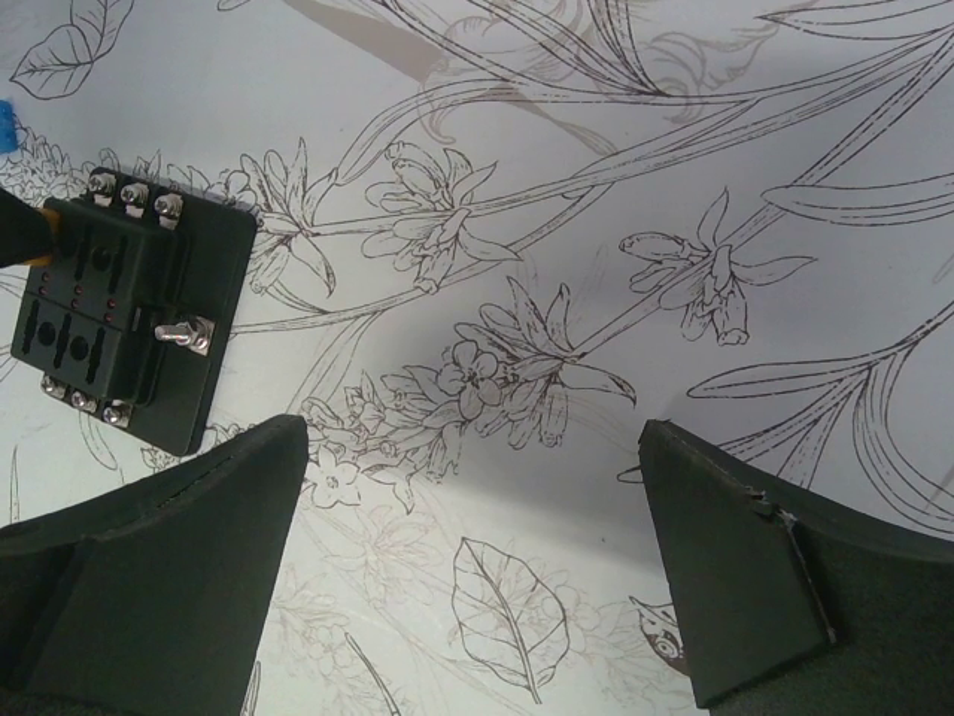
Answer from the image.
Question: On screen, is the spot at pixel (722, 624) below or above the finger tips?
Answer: The spot at pixel (722, 624) appears below the finger tips in the image.

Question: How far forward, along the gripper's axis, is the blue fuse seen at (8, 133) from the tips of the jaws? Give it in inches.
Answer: Along the tool axis, the blue fuse seen at (8, 133) sits beyond the tool tip by 5 inches.

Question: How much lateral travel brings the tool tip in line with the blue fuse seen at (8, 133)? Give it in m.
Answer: With respect to the gripper tips, the lateral displacement of the blue fuse seen at (8, 133) is 0.18 metres to the left.

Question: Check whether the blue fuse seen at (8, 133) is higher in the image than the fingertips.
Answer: Yes.

